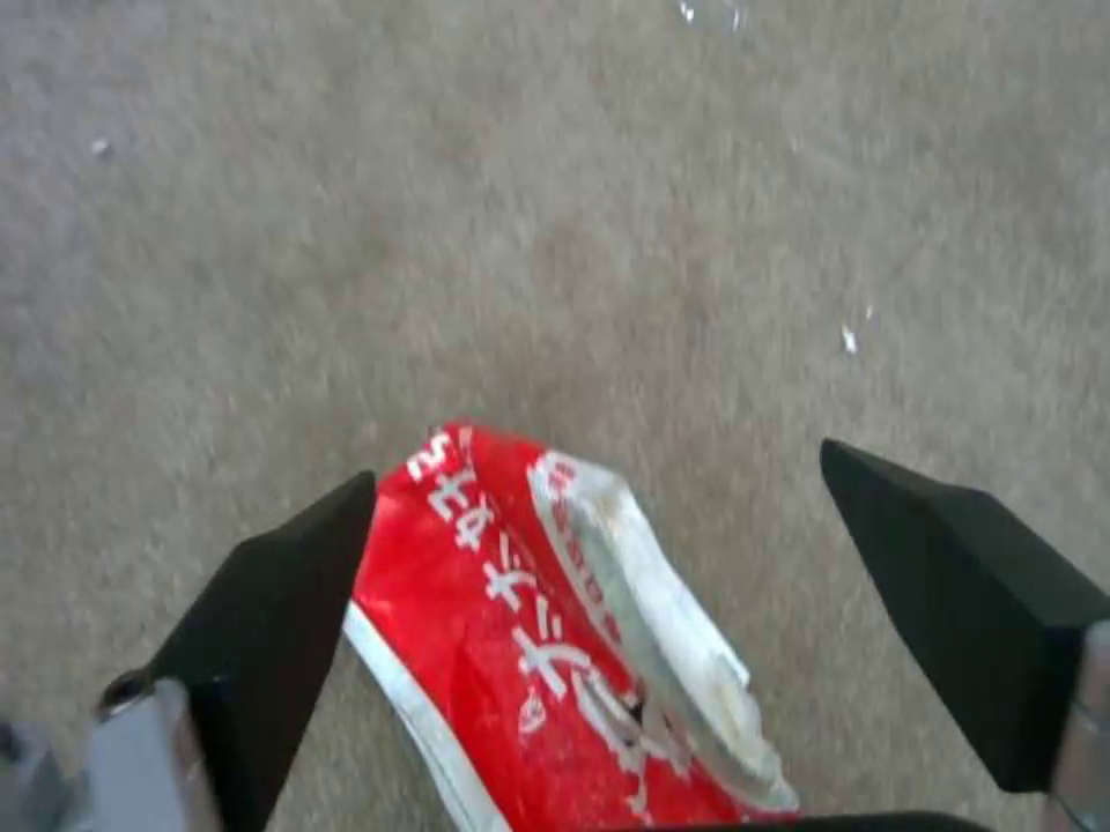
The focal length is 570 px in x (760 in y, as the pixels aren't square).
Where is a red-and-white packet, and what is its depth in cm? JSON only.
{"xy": [568, 695], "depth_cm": 17.1}
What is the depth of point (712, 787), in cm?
16.5
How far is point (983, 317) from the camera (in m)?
0.287
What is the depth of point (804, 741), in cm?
19.7
